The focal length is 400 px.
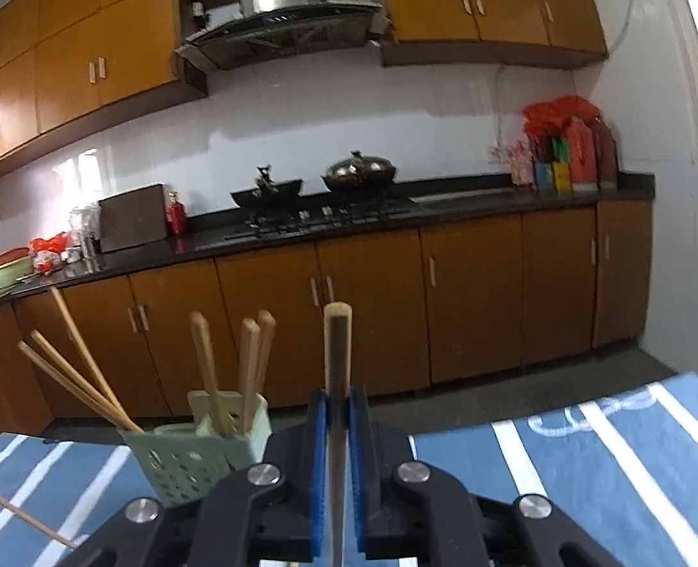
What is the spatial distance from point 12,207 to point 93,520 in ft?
8.17

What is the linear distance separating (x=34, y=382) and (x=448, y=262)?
2015 millimetres

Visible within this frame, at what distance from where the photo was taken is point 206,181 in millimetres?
1852

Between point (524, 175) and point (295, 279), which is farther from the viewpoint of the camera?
point (524, 175)

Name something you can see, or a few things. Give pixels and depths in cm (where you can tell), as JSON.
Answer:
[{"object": "dark kitchen counter", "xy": [466, 191]}, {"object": "chopstick", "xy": [336, 358]}, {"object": "range hood", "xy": [274, 12], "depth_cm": 124.9}]

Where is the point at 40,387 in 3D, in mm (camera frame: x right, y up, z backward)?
(-1568, -513, -1491)

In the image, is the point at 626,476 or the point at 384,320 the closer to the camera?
the point at 626,476

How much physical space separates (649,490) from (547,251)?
1301mm

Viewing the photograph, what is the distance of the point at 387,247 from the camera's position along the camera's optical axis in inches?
55.51

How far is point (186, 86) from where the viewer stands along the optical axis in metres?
1.50

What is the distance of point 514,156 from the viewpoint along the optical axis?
181.5 cm

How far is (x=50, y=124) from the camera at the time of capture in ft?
4.50

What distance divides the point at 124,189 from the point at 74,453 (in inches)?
69.70

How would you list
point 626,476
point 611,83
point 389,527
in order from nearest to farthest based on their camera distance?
1. point 389,527
2. point 626,476
3. point 611,83

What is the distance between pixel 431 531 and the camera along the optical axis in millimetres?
59

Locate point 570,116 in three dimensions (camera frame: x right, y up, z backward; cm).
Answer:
(108.6, 83.0, -158.7)

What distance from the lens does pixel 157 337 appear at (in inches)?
57.25

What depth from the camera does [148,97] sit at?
146.4 centimetres
